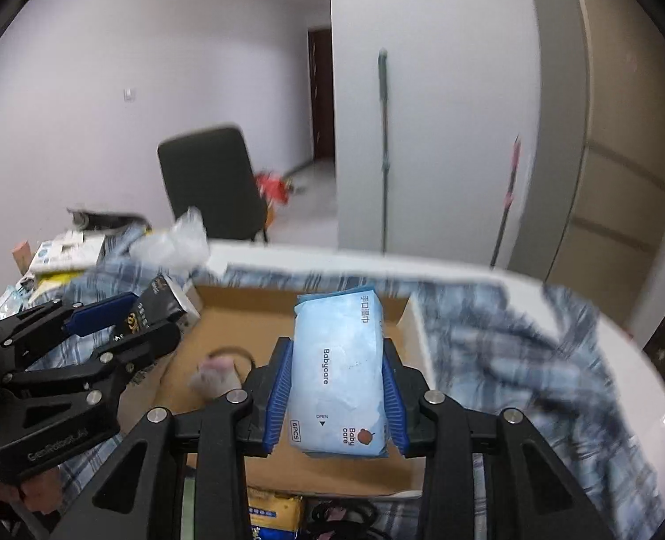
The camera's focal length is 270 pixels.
- pixel (539, 241) distance from lens: 2.8 ft
- camera-to-pixel (486, 428) distance: 0.2 ft
- front-most of pixel (343, 327), pixel (300, 133): Pixel (343, 327)
- pixel (334, 231) range from camera: 7.0 ft
- distance from camera to pixel (438, 204): 4.0 ft
- line length pixel (438, 204) to pixel (300, 133): 9.5 ft
- real distance pixel (539, 241) to pixel (486, 428): 3.7 ft
